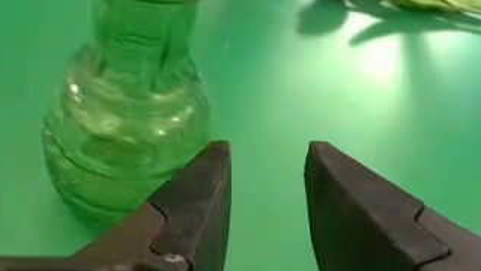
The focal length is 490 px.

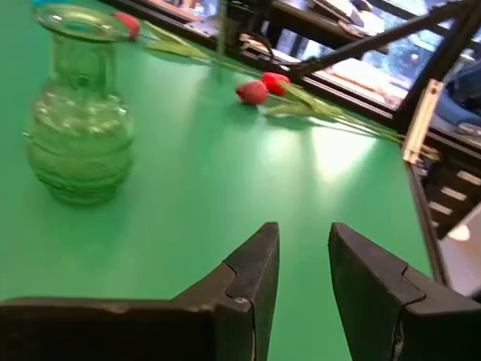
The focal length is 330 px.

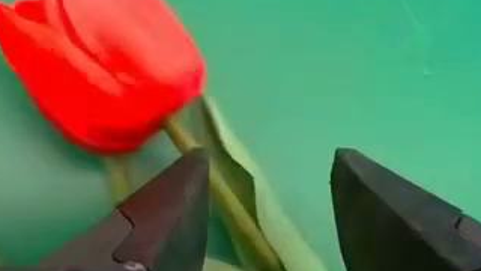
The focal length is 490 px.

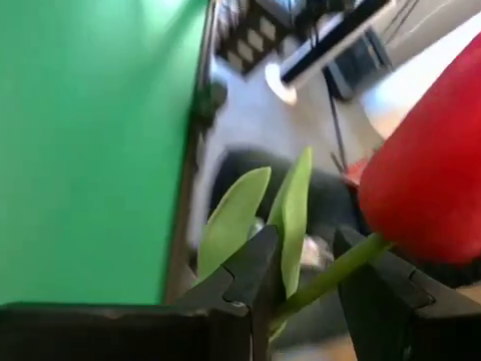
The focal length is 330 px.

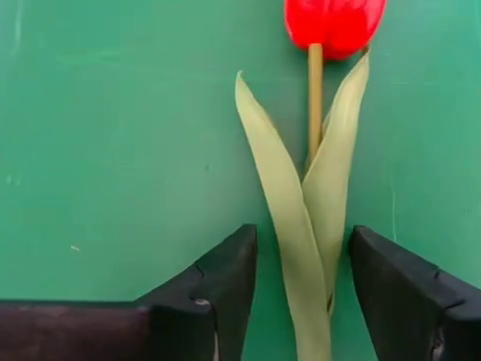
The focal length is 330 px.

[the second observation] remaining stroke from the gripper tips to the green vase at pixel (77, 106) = 119 mm
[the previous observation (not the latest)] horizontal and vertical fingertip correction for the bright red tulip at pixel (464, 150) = 30 mm right / 40 mm up
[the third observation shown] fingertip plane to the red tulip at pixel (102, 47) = 12 mm
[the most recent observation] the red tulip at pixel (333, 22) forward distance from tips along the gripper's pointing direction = 12 mm
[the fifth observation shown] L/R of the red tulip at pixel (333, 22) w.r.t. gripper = right
